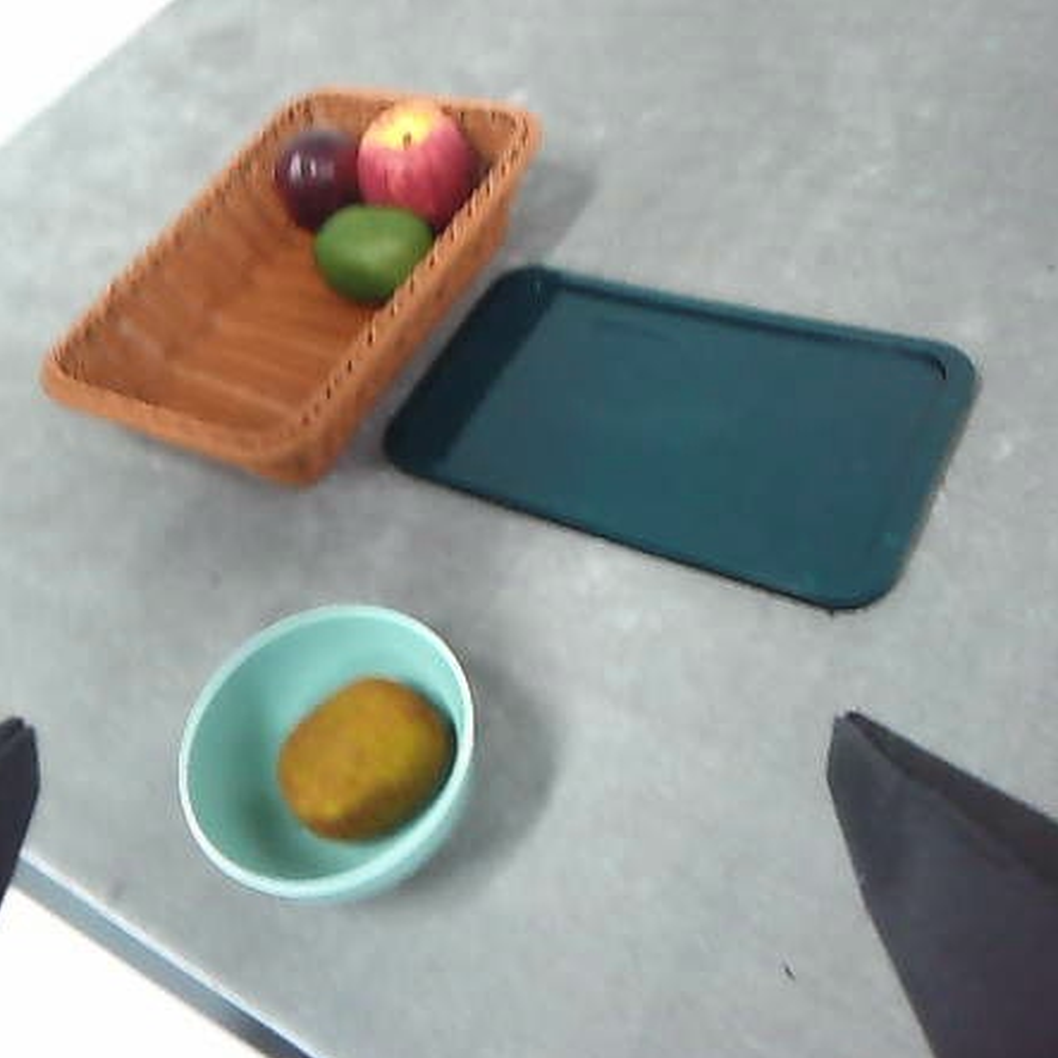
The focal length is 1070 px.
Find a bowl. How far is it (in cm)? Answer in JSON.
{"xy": [309, 655], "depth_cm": 46.9}
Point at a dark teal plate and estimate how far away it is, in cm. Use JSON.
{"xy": [760, 447], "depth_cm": 52.2}
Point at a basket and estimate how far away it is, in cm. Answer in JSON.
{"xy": [218, 349], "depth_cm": 65.8}
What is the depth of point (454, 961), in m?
0.413
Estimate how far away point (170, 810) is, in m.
0.484
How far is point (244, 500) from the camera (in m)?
0.588
